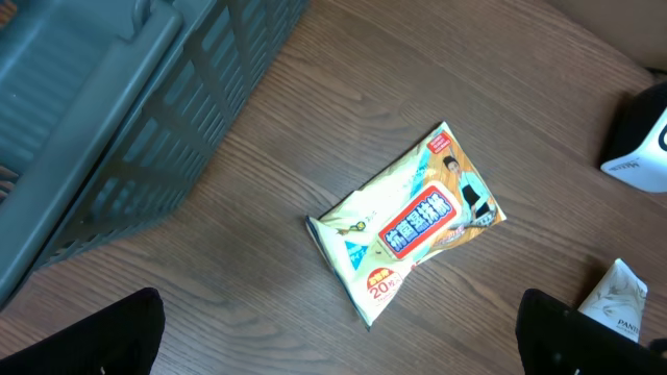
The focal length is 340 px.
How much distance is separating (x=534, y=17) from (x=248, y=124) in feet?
1.32

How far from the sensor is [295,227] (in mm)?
388

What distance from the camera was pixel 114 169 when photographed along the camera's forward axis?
0.529 feet

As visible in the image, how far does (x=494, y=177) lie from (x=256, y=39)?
1.059ft

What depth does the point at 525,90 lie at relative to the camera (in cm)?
43.8

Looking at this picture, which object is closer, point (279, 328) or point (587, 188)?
point (279, 328)

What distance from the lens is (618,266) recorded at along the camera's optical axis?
16.63 inches

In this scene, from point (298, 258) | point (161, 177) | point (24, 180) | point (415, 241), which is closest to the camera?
point (24, 180)

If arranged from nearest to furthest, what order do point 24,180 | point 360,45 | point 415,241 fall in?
1. point 24,180
2. point 415,241
3. point 360,45

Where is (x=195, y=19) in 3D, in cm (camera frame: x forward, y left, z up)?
(14.9, 6.2, 7.5)

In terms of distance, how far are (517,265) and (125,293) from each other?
455mm

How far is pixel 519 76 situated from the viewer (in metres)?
0.44

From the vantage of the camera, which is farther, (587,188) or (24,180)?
(587,188)

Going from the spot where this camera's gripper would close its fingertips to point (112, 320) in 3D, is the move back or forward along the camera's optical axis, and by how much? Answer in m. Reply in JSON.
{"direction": "back", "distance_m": 0.022}

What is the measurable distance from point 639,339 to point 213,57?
1.903 ft

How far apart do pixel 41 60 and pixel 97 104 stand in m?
0.33

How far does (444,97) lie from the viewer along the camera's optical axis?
1.390ft

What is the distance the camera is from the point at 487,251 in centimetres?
41.3

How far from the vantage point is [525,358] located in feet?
0.28

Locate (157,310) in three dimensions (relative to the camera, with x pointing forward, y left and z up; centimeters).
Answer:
(8.9, 4.7, -3.2)

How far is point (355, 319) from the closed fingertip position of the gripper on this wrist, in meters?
0.32

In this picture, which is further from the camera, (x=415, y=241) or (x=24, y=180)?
(x=415, y=241)

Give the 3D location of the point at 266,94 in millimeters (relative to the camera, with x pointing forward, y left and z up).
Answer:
(397, 80, 111)

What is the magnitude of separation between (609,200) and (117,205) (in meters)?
0.54

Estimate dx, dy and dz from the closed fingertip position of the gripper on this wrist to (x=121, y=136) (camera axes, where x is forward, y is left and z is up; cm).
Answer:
(5.2, 9.3, 5.7)

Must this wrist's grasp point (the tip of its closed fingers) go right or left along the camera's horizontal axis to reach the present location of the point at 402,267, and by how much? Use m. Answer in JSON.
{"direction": "right", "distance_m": 0.072}

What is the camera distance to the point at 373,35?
420 millimetres
